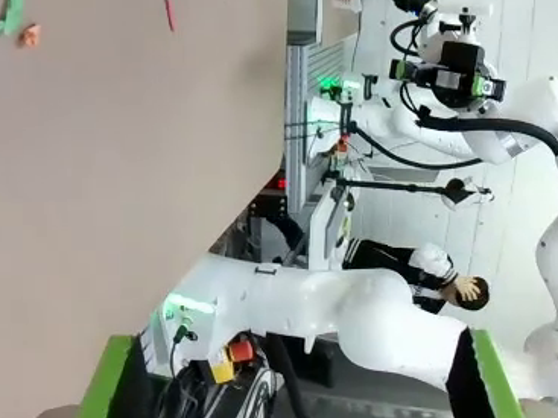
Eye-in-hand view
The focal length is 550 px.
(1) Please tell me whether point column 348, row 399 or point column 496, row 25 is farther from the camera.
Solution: point column 348, row 399
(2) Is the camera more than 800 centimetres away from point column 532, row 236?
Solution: nope
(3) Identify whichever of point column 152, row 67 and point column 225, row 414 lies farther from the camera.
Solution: point column 225, row 414
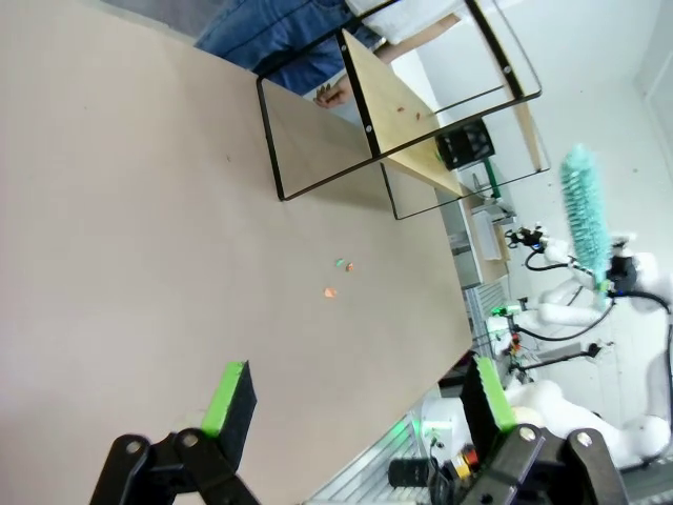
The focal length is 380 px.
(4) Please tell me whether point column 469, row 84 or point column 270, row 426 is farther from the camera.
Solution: point column 469, row 84
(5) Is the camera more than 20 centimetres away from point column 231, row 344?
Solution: yep
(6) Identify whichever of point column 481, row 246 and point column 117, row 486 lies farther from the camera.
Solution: point column 481, row 246
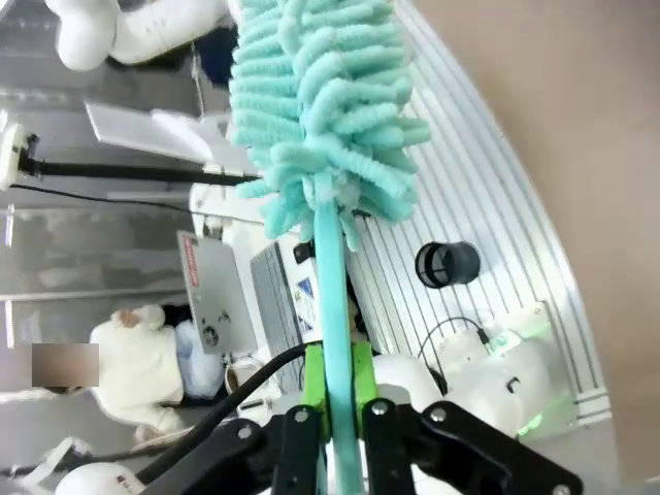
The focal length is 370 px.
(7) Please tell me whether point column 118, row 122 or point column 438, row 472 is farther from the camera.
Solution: point column 118, row 122
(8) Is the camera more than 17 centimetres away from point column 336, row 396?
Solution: nope
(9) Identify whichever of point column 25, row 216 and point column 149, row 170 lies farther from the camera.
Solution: point column 25, row 216
